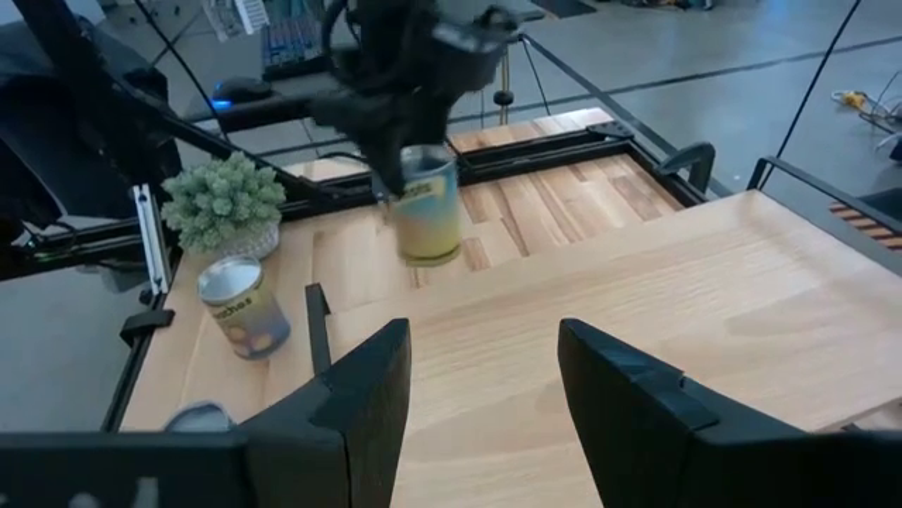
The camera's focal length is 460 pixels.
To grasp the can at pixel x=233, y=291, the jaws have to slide left.
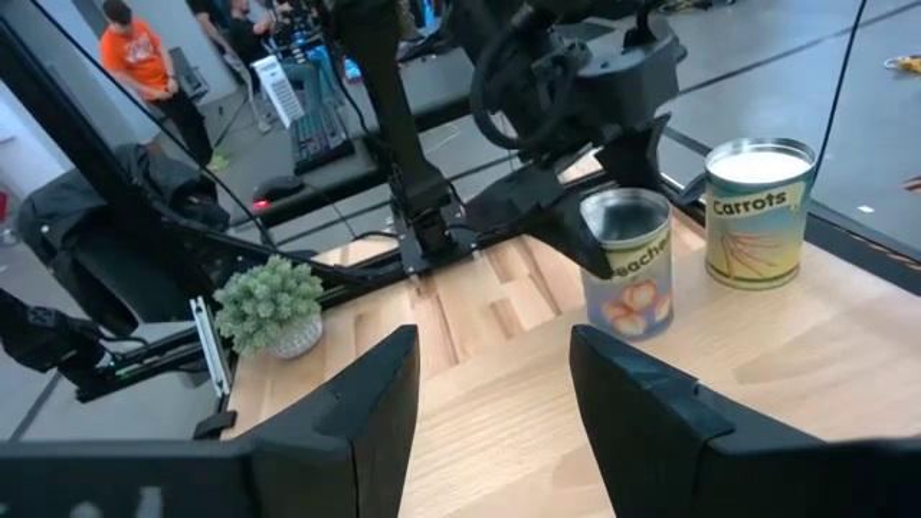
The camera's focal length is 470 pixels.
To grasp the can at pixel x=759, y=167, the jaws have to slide right.
